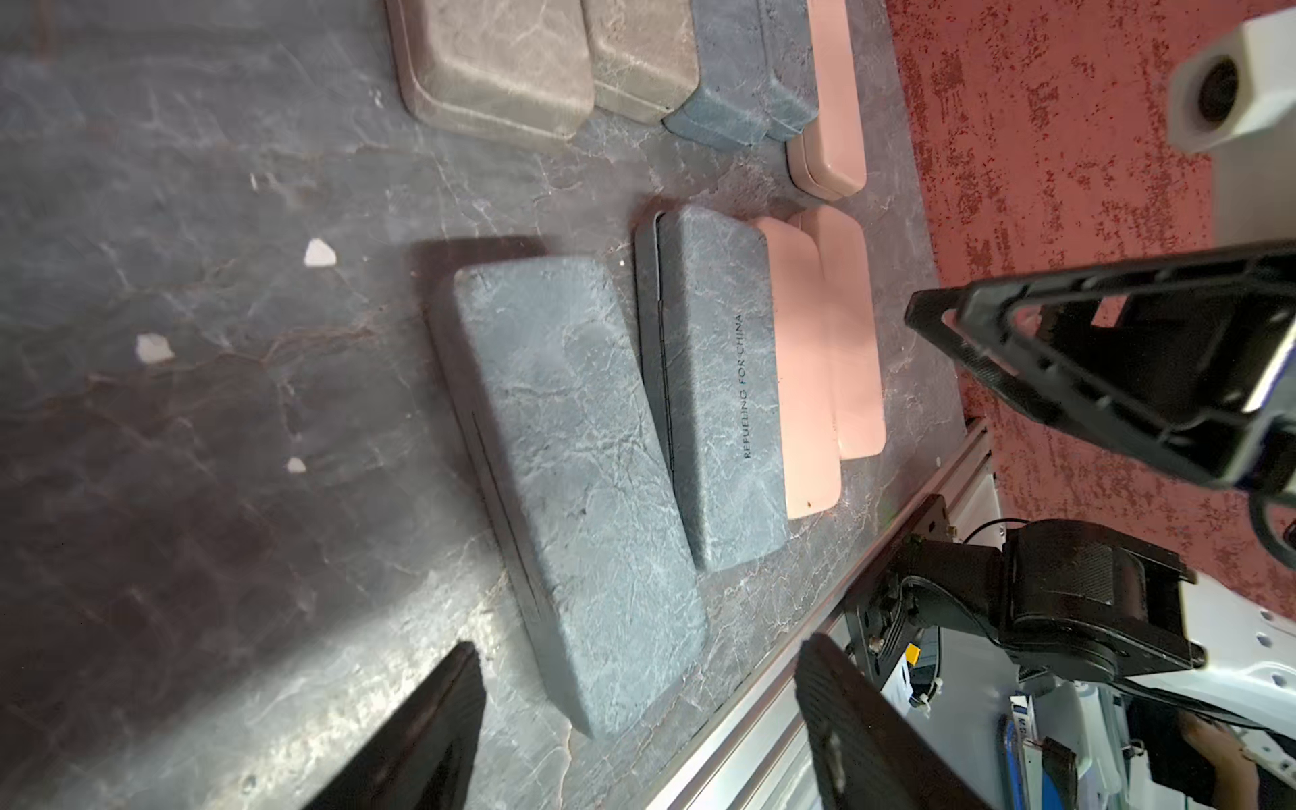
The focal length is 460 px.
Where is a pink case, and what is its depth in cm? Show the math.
Pixel: (812, 465)
Opposite edges: (784, 222), (820, 510)
Size in the image = √((820 − 784)² + (510 − 222)²) = 290 px
Physical size ≈ 16.3 cm
Depth = focal length × physical size / size in the image = 460 × 16.3 / 290 = 25.9 cm
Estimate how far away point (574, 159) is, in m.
0.217
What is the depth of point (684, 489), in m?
0.209
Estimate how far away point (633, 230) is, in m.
0.238
